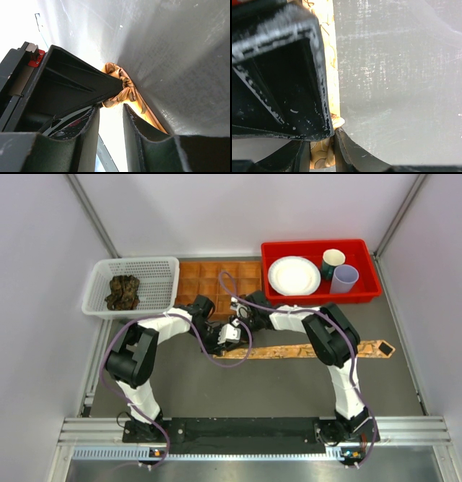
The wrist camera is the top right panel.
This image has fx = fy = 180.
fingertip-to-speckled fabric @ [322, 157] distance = 22 mm
